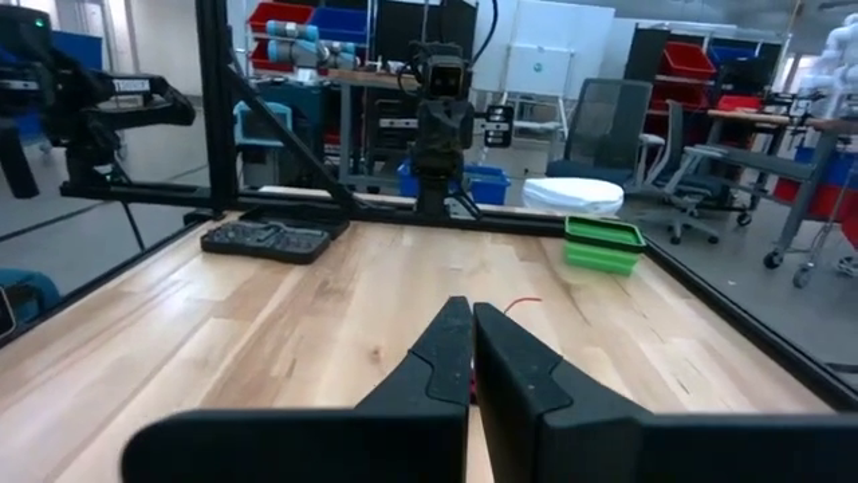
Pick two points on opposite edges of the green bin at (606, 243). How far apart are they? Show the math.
Physical span ≈ 10.4 cm
Edges: (567, 238), (642, 252)
Apparent span = √((642 − 567)² + (252 − 238)²) = 76 px
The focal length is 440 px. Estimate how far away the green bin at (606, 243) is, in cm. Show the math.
Distance from the camera = focal length × physical span ÷ apparent span = 440 × 10.4 ÷ 76 = 60.2 cm
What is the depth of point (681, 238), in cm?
337.7
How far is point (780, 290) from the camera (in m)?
2.58
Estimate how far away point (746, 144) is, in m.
3.66
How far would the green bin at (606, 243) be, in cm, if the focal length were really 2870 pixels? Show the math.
Distance from the camera = focal length × physical span ÷ apparent span = 2870 × 10.4 ÷ 76 = 392.7 cm
